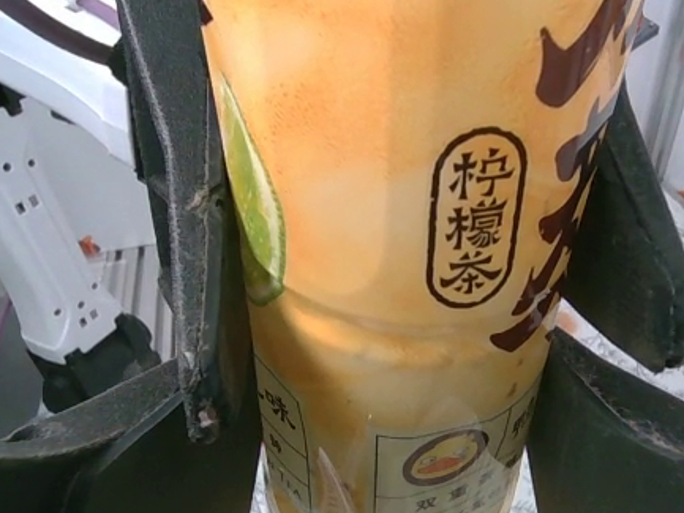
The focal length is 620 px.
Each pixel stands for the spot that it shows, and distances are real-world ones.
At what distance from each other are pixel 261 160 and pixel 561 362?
6.4 cm

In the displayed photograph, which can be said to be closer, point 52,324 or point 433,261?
point 433,261

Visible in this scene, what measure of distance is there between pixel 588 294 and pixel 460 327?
0.033 meters

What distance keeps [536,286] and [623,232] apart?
0.063 feet

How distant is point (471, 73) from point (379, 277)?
29 millimetres

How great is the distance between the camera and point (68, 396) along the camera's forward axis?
56.1 cm

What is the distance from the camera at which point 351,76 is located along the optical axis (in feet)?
0.217

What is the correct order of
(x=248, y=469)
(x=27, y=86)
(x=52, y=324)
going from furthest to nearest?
(x=52, y=324) → (x=27, y=86) → (x=248, y=469)

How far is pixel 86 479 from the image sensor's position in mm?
65

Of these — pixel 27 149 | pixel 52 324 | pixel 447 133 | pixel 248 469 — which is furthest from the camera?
pixel 52 324

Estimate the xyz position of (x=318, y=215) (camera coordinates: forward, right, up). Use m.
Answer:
(0.078, -0.003, 0.005)

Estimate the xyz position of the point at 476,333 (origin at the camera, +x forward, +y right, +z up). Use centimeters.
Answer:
(8.7, 1.9, -1.1)

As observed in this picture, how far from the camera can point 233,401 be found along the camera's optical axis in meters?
0.090

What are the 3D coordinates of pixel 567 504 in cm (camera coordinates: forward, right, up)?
(10.2, 3.8, -4.2)

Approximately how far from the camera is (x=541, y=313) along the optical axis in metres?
0.093

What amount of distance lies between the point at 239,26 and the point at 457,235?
0.116 ft

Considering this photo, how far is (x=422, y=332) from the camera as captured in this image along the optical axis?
86mm

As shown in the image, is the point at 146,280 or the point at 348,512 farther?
the point at 146,280

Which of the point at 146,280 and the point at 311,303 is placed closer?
the point at 311,303

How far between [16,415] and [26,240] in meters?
0.281

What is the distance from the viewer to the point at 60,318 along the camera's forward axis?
51.5 cm

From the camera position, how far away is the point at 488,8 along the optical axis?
0.061 metres

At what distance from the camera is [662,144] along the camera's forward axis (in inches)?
35.96
